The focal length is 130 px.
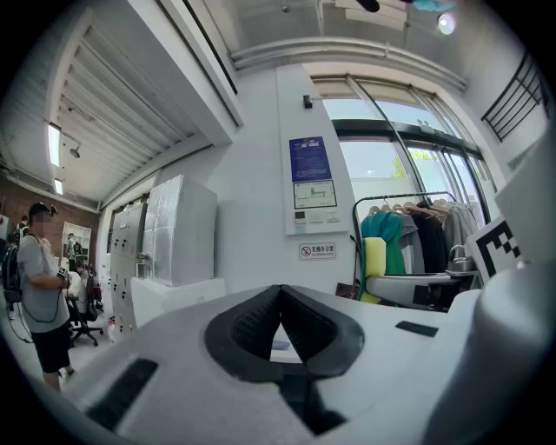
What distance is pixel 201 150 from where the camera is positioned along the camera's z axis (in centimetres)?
140.8

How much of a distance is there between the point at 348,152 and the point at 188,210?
1742 mm

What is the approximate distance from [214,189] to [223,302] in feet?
4.295

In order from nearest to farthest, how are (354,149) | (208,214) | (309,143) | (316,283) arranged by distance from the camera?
(316,283) → (208,214) → (309,143) → (354,149)

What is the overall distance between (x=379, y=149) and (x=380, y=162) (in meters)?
0.206

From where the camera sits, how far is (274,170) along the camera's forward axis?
3.548 feet

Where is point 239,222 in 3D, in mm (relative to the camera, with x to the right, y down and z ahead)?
(-317, 8, 1037)

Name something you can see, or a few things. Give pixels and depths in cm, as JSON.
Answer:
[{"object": "sponge", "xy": [375, 268], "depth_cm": 13.4}]

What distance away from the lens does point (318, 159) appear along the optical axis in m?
0.991

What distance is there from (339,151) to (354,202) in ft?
1.543

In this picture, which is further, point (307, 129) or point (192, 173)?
point (192, 173)

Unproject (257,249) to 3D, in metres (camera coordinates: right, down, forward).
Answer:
(-0.155, 0.208, 0.955)

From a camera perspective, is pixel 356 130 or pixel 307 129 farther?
pixel 356 130

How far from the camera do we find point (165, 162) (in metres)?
1.490

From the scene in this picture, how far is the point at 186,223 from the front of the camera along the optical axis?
714mm

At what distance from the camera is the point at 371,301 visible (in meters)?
0.128

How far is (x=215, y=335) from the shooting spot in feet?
0.134

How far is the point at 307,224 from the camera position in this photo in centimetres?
88.4
